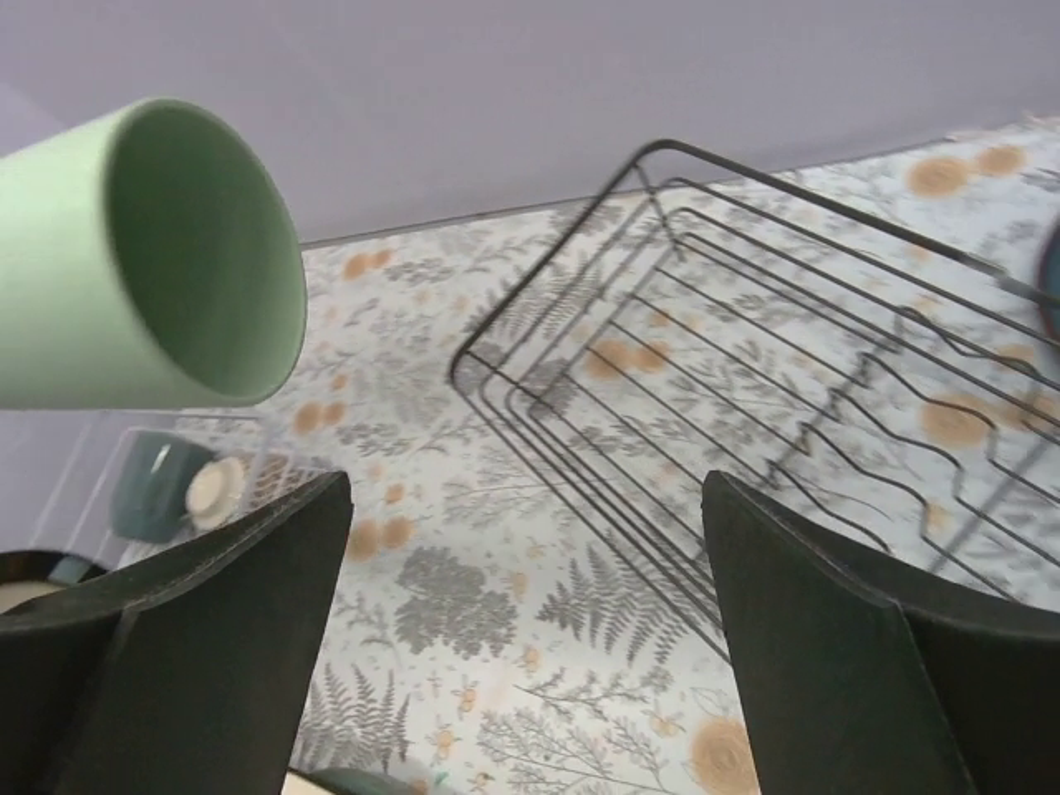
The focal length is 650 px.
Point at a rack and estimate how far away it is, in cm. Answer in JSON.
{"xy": [741, 323], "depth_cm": 52.6}
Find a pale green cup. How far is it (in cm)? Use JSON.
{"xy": [153, 280], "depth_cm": 21.4}
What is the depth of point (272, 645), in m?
0.11
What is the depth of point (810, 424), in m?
0.47
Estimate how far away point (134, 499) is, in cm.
66.5
